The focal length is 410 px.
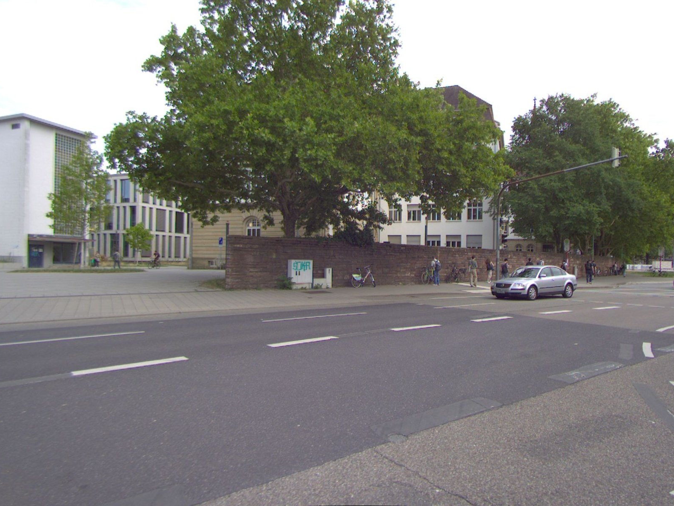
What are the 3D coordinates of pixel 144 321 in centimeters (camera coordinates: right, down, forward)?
(-430, 149, 956)

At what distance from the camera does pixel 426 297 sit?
51.4 ft

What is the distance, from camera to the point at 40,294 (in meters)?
13.8

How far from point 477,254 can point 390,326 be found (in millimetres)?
22144

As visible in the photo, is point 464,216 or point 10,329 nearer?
point 10,329

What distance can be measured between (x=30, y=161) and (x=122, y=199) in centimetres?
2439

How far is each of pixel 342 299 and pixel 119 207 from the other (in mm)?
58933

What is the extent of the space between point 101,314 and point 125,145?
9574 millimetres

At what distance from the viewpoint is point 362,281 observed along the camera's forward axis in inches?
860

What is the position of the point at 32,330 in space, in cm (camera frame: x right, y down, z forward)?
(-605, 149, 864)

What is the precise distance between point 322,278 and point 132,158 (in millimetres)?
10582

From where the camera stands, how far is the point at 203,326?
29.4 ft

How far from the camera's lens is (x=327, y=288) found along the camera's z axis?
1807 cm

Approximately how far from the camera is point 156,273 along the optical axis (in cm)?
2320

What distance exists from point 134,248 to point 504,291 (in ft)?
188

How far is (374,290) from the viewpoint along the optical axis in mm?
18484

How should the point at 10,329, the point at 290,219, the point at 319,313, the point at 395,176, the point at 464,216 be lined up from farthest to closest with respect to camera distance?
the point at 464,216 → the point at 290,219 → the point at 395,176 → the point at 319,313 → the point at 10,329

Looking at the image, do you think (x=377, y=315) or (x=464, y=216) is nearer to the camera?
(x=377, y=315)

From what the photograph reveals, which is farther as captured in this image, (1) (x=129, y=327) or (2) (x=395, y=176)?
(2) (x=395, y=176)

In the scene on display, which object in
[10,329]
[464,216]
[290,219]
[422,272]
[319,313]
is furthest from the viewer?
[464,216]

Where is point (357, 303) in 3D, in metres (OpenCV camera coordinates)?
(0.68, 1.56, 13.34)

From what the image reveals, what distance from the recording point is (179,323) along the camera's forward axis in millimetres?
9335

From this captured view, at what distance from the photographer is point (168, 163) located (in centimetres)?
2088
